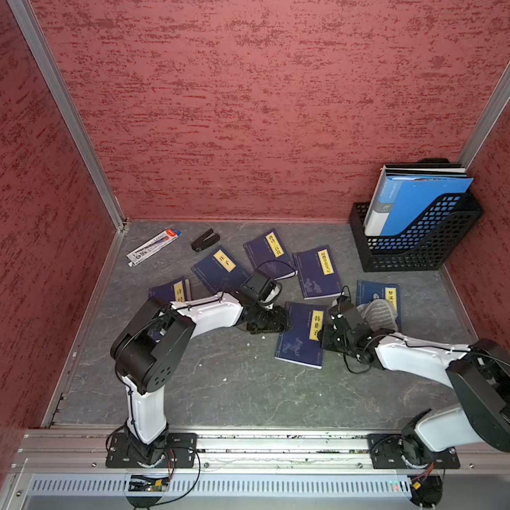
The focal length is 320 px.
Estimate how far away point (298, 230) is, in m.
1.22
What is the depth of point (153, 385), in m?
0.50
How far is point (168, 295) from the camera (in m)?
1.01
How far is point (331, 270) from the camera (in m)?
1.07
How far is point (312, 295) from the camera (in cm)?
102.2
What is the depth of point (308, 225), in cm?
122.9
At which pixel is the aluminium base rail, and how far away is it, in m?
(42, 484), 0.716 m
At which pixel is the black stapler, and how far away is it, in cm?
(211, 237), 116.0 cm
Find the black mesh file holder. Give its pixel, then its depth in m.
(404, 246), 1.121 m
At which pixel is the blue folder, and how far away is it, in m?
(396, 201), 0.958 m
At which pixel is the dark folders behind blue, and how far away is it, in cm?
(392, 170), 94.8 cm
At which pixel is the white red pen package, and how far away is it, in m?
(165, 236), 1.166 m
